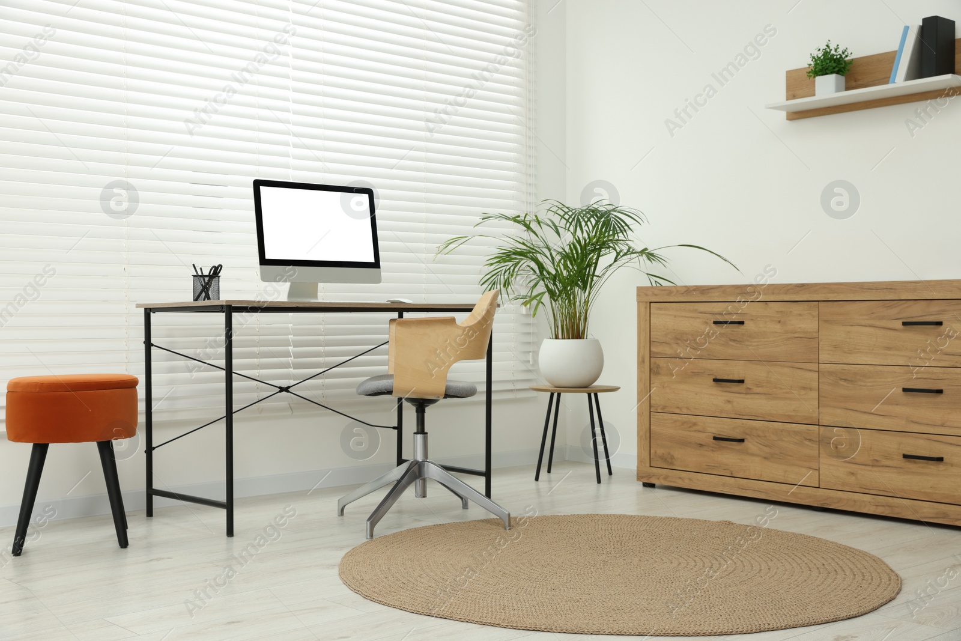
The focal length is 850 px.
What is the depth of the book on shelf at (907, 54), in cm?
328.7
